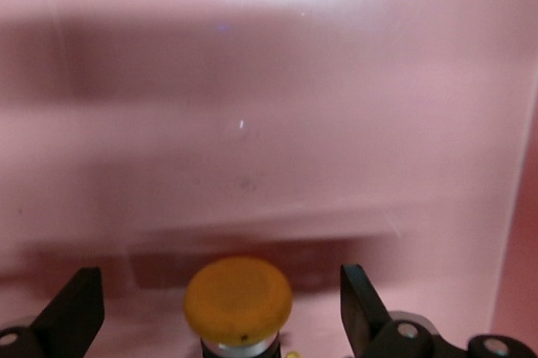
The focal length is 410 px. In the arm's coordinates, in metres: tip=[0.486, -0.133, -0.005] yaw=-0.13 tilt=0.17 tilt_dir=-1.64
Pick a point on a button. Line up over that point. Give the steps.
Button: pixel (239, 297)
Where the gripper would land: (222, 275)
Offset right in the image ≈ 0.007 m
Offset up in the image ≈ 0.008 m (measured parallel to the ground, though from here the point appears below the landing spot)
Image right, in the arm's axes = (cos(yaw), sin(yaw)) = (cos(-0.13), sin(-0.13)) = (0.992, -0.130)
Image up, in the arm's axes = (-sin(yaw), cos(yaw)) = (0.130, 0.992)
Move = offset right × image right + offset up × image up = 0.007 × (0.992, -0.130) + 0.008 × (0.130, 0.992) = (0.008, 0.007) m
Target = tip + move = (0.486, -0.133) + (0.008, 0.007) = (0.494, -0.126) m
Distance to move = √(0.008² + 0.007²) = 0.011 m
Already lined up (within 0.02 m)? 0.011 < 0.02, so yes
